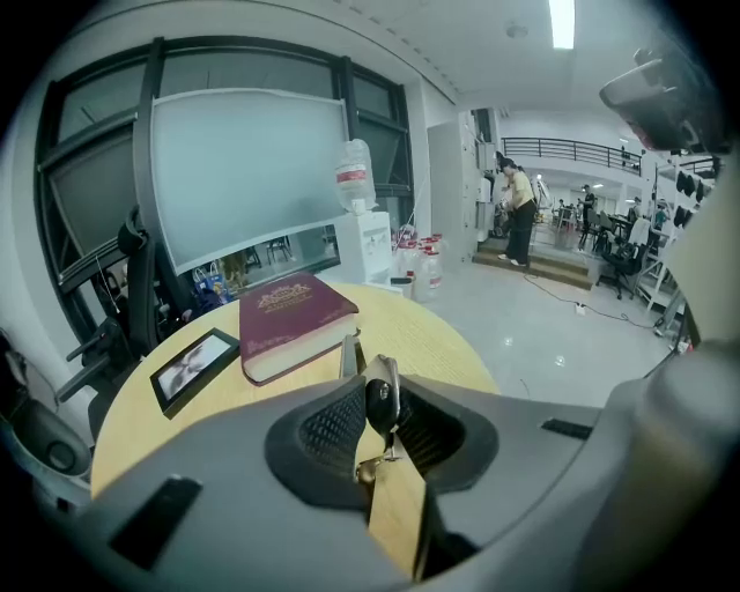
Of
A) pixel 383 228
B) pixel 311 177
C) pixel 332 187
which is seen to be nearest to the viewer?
pixel 383 228

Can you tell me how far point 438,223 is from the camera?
1989mm

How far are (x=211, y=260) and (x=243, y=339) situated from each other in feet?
4.102

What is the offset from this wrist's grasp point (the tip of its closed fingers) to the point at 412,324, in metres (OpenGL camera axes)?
(0.053, 0.008, -0.144)

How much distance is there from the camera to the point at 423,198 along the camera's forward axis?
1.972 metres

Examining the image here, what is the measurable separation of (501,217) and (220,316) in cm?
348.4

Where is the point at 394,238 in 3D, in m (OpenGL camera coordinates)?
(0.245, 0.578, -1.774)

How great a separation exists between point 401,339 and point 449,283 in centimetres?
181.4

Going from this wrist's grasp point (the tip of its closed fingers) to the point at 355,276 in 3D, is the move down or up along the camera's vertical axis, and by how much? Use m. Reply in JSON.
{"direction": "up", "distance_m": 0.174}

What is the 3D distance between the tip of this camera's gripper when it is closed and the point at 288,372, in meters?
0.140

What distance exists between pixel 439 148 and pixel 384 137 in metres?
0.650

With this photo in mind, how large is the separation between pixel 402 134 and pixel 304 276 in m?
2.411

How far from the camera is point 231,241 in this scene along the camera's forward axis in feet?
3.344

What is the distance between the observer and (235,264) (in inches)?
45.21

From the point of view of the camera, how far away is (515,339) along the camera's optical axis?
3.467 feet

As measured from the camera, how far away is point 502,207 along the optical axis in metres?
2.225

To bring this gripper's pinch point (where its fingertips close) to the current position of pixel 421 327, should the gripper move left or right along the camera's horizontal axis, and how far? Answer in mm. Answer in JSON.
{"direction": "right", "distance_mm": 64}

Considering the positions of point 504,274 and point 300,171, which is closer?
point 300,171

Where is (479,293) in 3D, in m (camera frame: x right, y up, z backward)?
(1.103, 0.008, -1.626)

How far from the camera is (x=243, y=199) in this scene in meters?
0.983

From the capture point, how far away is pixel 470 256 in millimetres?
2269

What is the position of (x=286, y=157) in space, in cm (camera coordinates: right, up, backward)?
(-66.3, 106.0, -107.7)

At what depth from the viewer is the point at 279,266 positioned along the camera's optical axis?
146.3 cm

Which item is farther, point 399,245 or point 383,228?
point 399,245

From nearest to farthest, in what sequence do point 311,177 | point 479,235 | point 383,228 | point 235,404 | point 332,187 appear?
point 235,404
point 383,228
point 311,177
point 332,187
point 479,235

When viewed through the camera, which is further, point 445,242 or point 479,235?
point 479,235

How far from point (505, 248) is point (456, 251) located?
1102 mm
